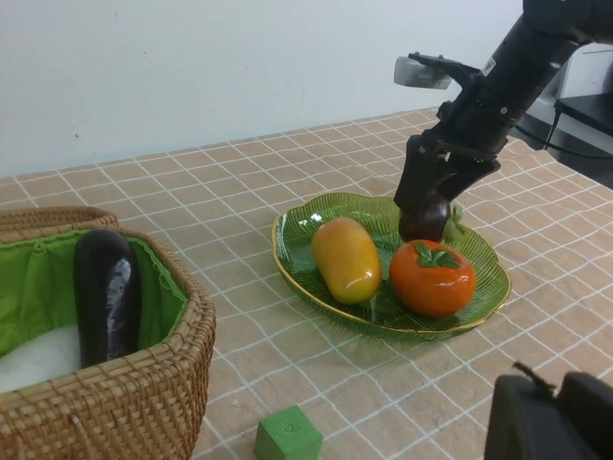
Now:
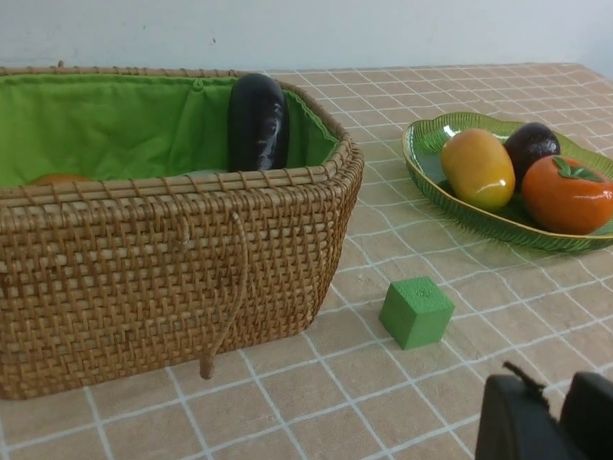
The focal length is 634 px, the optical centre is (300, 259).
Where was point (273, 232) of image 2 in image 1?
[121, 419]
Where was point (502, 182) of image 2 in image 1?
[369, 274]
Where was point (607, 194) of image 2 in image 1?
[463, 278]
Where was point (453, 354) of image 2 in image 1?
out of view
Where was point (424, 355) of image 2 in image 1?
out of view
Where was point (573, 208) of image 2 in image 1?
[434, 295]
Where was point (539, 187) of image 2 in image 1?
[403, 274]
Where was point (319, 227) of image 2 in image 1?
[172, 401]
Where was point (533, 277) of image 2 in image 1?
[404, 372]
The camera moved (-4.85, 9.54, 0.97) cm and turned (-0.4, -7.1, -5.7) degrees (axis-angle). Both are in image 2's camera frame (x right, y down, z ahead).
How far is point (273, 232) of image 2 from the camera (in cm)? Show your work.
In image 1: (121, 419)
Lens distortion: small
Without the rotation = (121, 419) rotated by (0.4, 7.1, 5.7) degrees = (189, 396)
Shift in y = 396 - 232 = 164 px
Pixels from centre = 396 - 259 = 137 px
Depth = (focal length * move down - pixels from centre * move ahead) / shift = (634 * 9.54 - 137 * 0.97) / 164 = (6048.36 - 132.89) / 164 = 5915.47 / 164 = 36.1 cm
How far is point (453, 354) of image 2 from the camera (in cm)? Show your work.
In image 1: out of view, so can't triangulate
Estimated depth ≈ 46.0 cm
